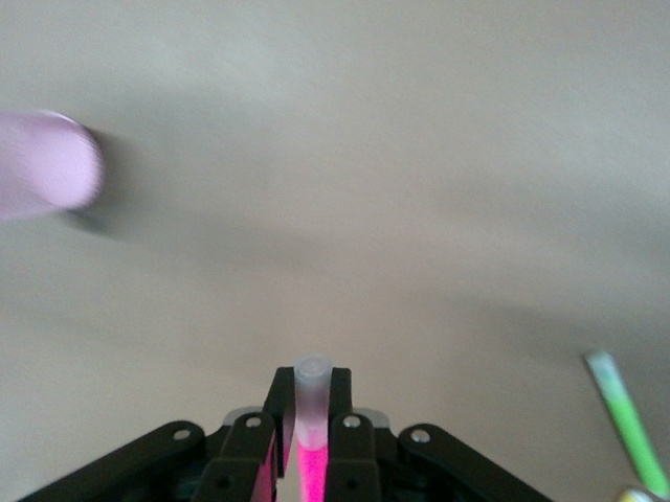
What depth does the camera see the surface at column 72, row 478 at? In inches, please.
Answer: Roughly 3.6 in.
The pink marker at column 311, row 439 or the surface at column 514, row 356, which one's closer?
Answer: The pink marker at column 311, row 439, it seems.
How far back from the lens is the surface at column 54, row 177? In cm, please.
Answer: Estimated at 31.0 cm.
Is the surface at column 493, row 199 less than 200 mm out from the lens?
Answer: nope
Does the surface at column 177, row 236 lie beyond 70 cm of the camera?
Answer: nope
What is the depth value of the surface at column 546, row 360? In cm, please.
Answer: It's 32.1 cm away.
